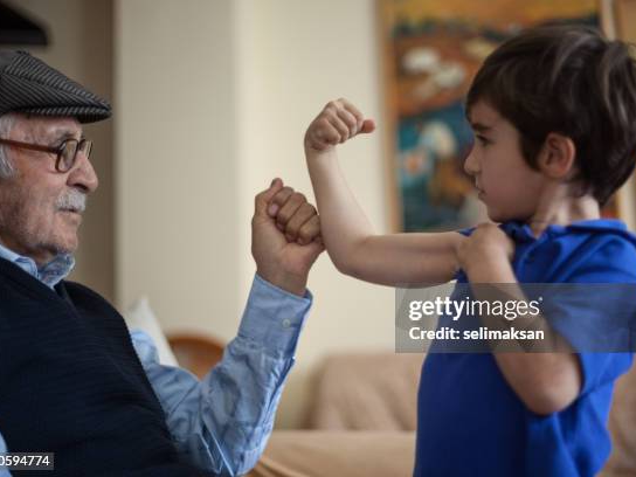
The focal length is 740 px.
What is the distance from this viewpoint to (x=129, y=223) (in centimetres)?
326

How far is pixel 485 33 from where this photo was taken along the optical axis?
127 inches

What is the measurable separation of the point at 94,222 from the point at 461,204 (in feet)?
5.68

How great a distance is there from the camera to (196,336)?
9.78 feet

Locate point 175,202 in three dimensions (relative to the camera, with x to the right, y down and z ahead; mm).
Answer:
(-615, -154, 3230)

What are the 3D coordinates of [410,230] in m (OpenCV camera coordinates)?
(0.41, -0.03, 3.23)

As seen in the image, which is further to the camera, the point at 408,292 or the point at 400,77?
the point at 400,77

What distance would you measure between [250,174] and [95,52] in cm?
108

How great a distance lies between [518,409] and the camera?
0.86m

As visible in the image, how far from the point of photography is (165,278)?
322 cm

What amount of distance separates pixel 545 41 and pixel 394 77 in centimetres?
247

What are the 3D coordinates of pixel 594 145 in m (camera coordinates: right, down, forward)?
(0.33, -0.11, 0.87)

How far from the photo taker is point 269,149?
134 inches

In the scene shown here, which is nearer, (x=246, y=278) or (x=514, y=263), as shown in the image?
(x=514, y=263)

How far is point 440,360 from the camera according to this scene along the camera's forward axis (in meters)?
0.96

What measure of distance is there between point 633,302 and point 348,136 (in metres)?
0.48

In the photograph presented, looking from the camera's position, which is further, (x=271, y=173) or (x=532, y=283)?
(x=271, y=173)

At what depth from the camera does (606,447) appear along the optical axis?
0.88m

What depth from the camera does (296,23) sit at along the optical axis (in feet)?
11.3

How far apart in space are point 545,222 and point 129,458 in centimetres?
66

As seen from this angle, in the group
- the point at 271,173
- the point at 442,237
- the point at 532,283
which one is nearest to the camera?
the point at 532,283

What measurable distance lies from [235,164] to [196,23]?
25.6 inches

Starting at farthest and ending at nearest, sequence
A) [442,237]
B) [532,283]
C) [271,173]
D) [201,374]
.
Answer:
[271,173] > [201,374] > [442,237] > [532,283]
